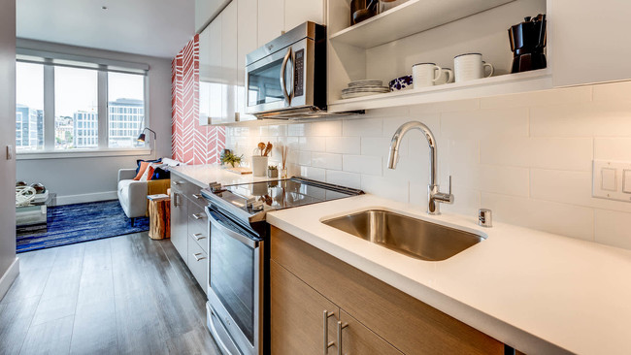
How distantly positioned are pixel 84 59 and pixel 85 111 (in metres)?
0.90

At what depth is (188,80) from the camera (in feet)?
16.5

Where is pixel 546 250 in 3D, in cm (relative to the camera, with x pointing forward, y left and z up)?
(83, -65, -21)

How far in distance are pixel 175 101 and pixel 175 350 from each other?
17.2ft

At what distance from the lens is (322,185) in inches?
72.6

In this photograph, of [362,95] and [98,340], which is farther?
[98,340]

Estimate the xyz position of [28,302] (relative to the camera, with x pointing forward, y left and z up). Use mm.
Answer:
(2109, 2060, -896)

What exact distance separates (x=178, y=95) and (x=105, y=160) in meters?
1.84

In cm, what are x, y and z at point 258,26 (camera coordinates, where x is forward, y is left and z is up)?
(197, 38, 101)

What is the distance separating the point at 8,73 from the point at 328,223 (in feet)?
9.49

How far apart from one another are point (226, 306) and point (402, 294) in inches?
47.5

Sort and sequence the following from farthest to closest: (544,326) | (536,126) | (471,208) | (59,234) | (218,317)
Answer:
(59,234) → (218,317) → (471,208) → (536,126) → (544,326)

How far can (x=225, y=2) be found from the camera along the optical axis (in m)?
2.47

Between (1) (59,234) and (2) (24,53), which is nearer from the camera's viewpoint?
(1) (59,234)

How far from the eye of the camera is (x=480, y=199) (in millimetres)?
1158

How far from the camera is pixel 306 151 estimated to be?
2090 mm

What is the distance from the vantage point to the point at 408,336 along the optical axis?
692 millimetres

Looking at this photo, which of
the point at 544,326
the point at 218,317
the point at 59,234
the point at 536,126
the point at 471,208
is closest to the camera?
the point at 544,326

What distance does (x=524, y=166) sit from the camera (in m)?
1.03

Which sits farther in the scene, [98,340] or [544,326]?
[98,340]

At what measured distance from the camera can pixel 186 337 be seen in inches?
70.1

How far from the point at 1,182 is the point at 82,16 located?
2.87 m

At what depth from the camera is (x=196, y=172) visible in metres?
2.61
